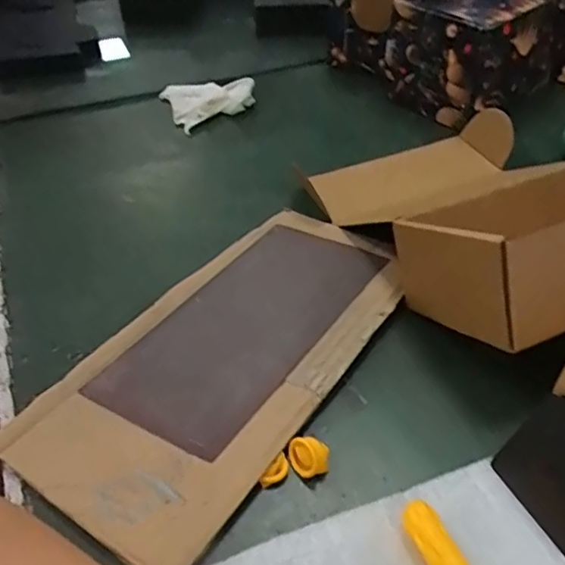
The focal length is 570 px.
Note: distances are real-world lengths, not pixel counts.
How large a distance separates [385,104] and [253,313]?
33.2 centimetres

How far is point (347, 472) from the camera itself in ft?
0.983

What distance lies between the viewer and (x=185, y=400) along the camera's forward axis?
1.073 feet

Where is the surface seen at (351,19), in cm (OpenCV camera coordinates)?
(7.2, -27.7, 59.9)

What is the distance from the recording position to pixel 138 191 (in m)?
0.499

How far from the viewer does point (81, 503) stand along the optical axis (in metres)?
0.281

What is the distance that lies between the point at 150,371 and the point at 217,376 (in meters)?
0.042

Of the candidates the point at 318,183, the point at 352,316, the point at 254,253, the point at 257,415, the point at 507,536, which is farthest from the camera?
the point at 318,183

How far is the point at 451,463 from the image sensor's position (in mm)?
302

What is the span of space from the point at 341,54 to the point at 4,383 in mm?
491

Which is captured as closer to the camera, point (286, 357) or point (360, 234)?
point (286, 357)

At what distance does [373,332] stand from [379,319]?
0.011 m

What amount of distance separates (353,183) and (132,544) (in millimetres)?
333

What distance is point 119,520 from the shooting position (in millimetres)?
276

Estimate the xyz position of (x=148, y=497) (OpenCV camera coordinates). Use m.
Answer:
(-0.067, 0.107, 0.284)

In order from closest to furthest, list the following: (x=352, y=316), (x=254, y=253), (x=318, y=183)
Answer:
(x=352, y=316)
(x=254, y=253)
(x=318, y=183)

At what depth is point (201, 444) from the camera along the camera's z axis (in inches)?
12.02

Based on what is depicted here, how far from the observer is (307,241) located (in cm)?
43.2

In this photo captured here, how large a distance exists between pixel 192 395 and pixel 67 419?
7.0 cm

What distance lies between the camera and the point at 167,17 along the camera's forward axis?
2.480 feet

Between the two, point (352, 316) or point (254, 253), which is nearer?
point (352, 316)

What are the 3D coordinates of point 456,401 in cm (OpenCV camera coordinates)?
(10.2, 7.0, 33.2)

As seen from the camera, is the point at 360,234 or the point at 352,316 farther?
the point at 360,234
